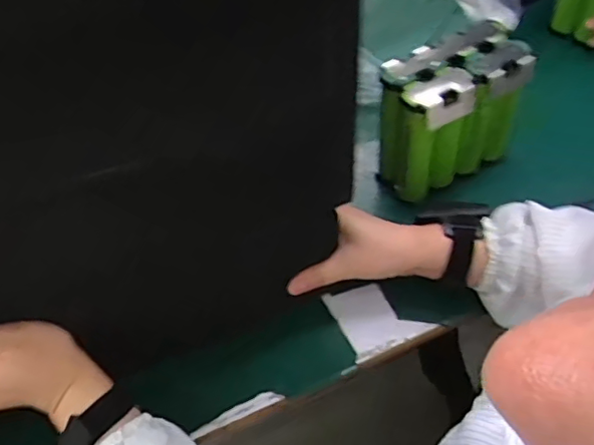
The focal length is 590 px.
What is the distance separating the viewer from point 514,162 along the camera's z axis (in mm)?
652

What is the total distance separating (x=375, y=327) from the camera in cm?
55.2

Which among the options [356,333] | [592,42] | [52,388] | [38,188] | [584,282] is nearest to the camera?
[38,188]

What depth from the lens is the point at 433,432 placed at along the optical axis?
2.985 ft

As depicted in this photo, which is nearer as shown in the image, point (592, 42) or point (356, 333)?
point (356, 333)

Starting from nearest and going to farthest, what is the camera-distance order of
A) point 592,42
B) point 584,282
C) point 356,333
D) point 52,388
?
point 52,388 → point 584,282 → point 356,333 → point 592,42

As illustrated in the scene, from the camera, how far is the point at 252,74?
1.130 ft

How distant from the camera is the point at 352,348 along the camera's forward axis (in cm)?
53.8

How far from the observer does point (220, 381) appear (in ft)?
1.673

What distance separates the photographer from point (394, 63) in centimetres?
55.5

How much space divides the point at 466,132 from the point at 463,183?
63 millimetres

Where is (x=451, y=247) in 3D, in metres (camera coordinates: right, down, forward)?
(0.133, 0.021, 0.509)

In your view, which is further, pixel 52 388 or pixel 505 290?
pixel 505 290

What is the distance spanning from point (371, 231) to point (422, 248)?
0.047 meters

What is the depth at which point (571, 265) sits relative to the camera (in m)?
0.482

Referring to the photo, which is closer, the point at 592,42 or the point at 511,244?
the point at 511,244

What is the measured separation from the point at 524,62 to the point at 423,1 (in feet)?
0.970

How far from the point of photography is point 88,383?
43.3 cm

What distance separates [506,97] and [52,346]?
0.457 metres

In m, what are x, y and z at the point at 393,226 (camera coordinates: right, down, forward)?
(0.087, 0.003, 0.531)

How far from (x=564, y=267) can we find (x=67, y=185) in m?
0.384

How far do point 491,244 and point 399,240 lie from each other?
77 mm

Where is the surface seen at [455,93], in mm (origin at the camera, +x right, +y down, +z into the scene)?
(141, -115, 526)
